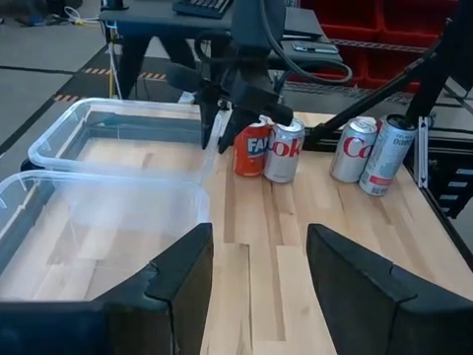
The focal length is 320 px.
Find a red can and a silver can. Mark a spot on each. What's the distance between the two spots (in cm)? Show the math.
Red can: at (250, 141), depth ≈ 59.3 cm
Silver can: at (358, 138), depth ≈ 60.2 cm
Gap in the image plane ≈ 20.4 cm
Depth gap = 60.2 - 59.3 = 0.9 cm
Straight-line distance = √(gap in the image plane² + depth gap²) = √(20.4² + 0.9²) = 20.4 cm
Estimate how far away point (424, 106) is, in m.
0.668
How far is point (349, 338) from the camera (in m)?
0.076
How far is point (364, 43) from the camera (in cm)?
235.9
